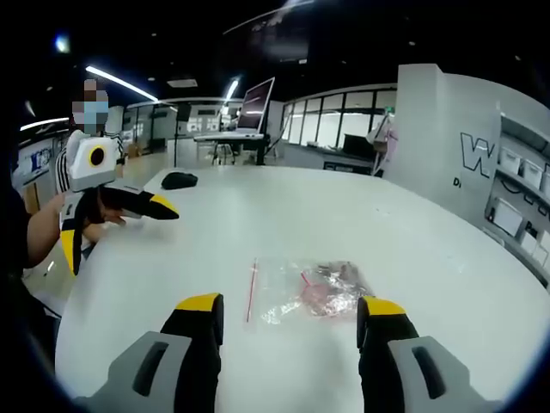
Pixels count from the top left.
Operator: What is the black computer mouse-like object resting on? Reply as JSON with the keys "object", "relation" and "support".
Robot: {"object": "black mouse-like object", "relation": "on", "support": "white table"}
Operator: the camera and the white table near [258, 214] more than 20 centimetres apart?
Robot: Yes.
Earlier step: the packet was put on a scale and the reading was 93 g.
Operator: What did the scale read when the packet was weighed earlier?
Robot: 93 g
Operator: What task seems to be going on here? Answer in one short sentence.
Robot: A gripper seems to be about to pick up or handle a small clear bag lying on the table.
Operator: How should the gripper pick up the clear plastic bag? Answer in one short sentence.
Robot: Pinch it gently by a loose edge and lift slowly so that nothing inside gets crushed.
